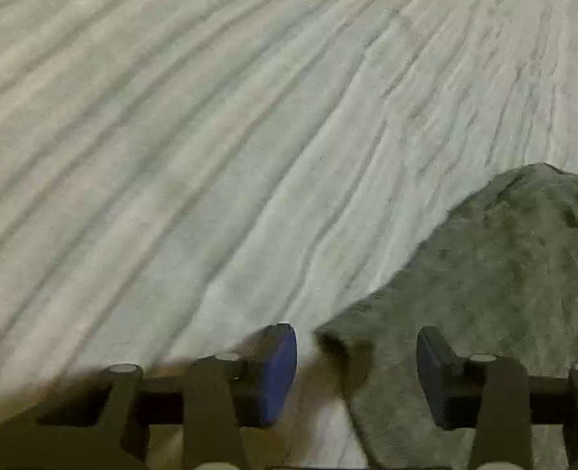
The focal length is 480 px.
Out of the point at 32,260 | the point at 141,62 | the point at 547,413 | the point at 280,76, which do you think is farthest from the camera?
the point at 280,76

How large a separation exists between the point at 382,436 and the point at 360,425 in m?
0.01

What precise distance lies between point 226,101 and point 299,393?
12.0 cm

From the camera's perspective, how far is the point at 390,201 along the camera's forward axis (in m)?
0.24

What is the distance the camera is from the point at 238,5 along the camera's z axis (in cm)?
21.3

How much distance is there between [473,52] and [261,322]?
290mm

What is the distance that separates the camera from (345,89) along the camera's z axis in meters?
0.24

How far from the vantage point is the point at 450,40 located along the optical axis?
32.8 centimetres

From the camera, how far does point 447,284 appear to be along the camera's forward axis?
0.23 m

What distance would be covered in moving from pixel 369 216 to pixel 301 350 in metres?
0.08

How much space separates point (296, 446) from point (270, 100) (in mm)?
145

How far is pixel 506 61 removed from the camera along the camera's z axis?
0.38 meters

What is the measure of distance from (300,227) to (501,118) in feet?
0.74

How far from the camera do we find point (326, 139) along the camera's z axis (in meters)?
0.22

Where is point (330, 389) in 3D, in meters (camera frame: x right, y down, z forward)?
(0.015, 0.060, 0.180)

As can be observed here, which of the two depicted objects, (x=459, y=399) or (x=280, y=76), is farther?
(x=280, y=76)

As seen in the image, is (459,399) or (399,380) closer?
(459,399)

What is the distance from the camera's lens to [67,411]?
0.08 m

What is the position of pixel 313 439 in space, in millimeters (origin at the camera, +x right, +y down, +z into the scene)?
(7, 76, 169)

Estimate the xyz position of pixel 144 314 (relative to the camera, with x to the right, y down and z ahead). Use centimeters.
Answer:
(-4.8, 2.6, 15.3)

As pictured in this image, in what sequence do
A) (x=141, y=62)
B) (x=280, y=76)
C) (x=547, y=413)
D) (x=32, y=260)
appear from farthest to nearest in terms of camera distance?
(x=280, y=76), (x=141, y=62), (x=32, y=260), (x=547, y=413)

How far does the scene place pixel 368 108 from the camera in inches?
9.74

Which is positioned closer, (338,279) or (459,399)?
(459,399)
